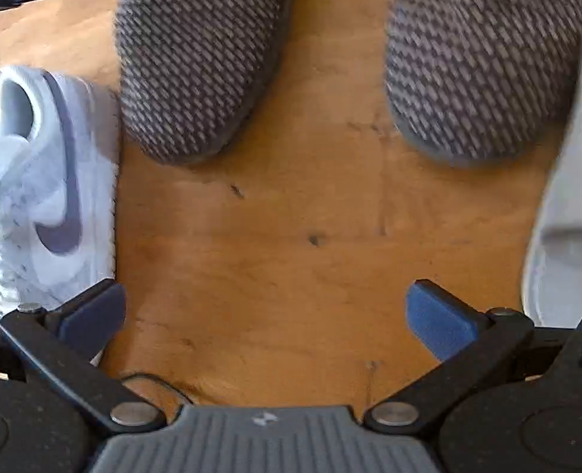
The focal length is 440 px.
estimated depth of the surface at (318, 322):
9.6 inches
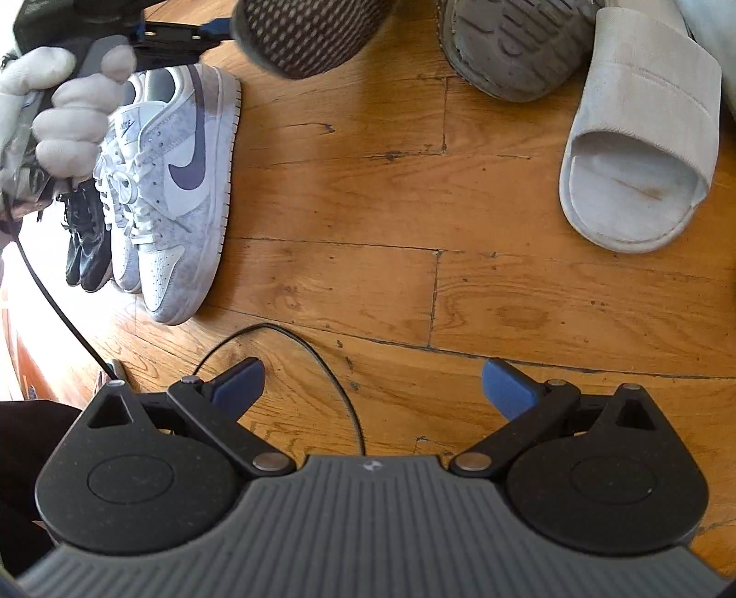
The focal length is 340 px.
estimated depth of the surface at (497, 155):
7.8 inches
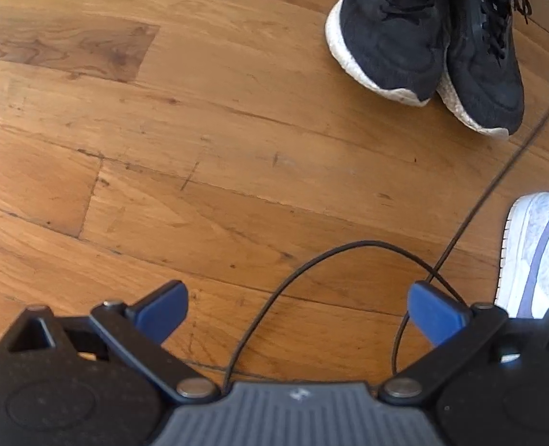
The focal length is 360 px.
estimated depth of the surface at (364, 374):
10.2 inches
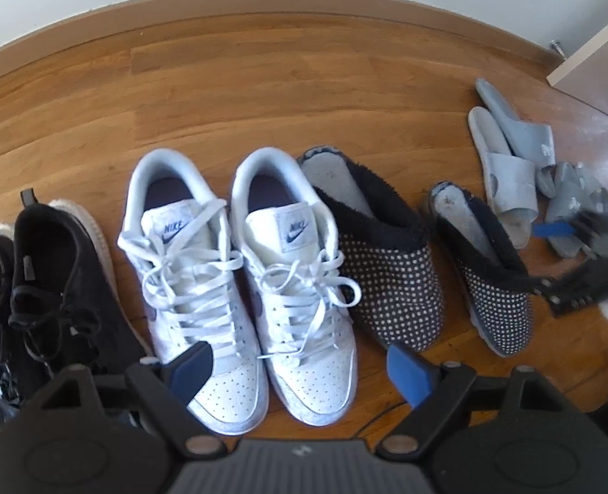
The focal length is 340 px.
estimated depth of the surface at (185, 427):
2.5 inches
